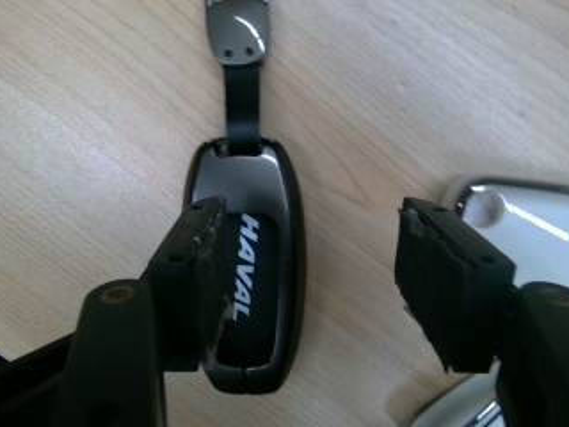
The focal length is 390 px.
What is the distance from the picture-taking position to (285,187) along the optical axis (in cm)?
12.5

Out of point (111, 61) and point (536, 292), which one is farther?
point (111, 61)

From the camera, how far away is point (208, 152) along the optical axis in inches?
4.93

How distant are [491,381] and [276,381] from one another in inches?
3.15

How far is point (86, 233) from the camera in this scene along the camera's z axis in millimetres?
145

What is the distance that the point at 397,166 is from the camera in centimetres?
13.7

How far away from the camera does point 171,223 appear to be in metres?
0.143

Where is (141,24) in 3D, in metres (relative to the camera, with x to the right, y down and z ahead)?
(-0.050, -0.066, 0.134)

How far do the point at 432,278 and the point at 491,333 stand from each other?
0.015 meters

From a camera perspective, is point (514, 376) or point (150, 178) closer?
point (514, 376)

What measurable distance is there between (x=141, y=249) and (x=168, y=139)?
0.042m

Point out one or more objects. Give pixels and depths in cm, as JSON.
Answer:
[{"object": "shiny silver key fob", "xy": [562, 232], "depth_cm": 12.6}, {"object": "black car key fob", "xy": [256, 267], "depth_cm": 12.6}]

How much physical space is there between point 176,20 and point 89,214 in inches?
3.03

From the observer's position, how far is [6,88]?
13.9 cm

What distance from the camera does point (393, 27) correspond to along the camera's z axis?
0.131 meters

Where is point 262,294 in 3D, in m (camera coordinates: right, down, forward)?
(-0.007, 0.027, 0.128)

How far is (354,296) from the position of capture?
14.4 centimetres
